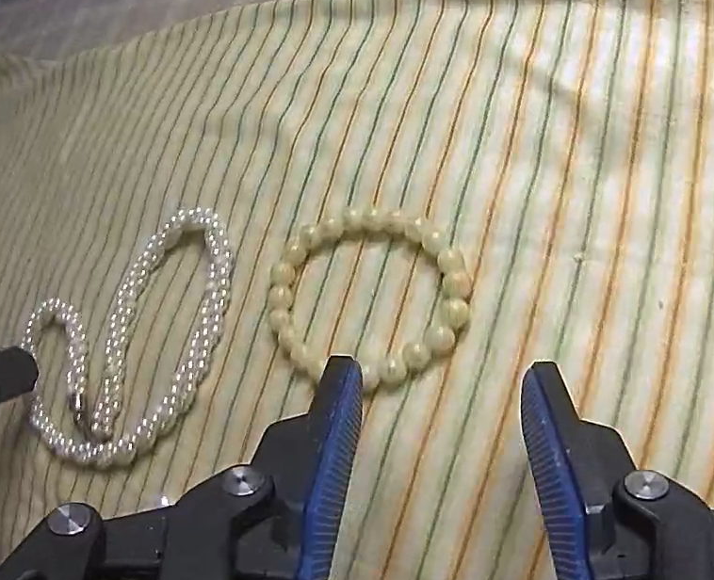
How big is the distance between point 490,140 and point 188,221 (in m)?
0.115

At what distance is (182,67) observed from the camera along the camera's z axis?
9.64 inches

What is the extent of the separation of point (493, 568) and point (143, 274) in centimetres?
16.2

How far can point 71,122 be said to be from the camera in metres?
0.273

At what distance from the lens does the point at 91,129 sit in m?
0.263

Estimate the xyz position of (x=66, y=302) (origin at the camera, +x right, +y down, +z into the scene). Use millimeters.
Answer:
(-128, 9, 233)

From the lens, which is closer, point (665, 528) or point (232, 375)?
point (665, 528)

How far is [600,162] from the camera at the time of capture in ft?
0.499

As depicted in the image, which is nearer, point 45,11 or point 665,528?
point 665,528

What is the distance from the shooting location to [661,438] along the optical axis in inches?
4.96

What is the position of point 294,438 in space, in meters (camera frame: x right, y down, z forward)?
(-0.011, 0.025, 0.097)

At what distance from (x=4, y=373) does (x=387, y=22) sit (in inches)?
8.08

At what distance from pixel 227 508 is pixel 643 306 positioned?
4.45 inches

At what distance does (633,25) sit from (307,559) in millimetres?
174

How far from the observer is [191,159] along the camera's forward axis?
0.222 metres

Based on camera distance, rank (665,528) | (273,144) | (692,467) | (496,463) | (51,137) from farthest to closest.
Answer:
(51,137) → (273,144) → (496,463) → (692,467) → (665,528)

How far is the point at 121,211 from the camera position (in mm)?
233

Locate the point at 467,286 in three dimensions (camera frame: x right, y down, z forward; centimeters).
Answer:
(3.1, -0.1, 15.9)

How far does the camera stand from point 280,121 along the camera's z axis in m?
0.207

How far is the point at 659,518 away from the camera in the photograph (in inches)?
2.70

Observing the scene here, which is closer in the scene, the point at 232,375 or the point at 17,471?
the point at 232,375

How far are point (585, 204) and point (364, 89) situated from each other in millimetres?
89

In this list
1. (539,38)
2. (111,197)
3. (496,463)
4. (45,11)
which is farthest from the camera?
(45,11)
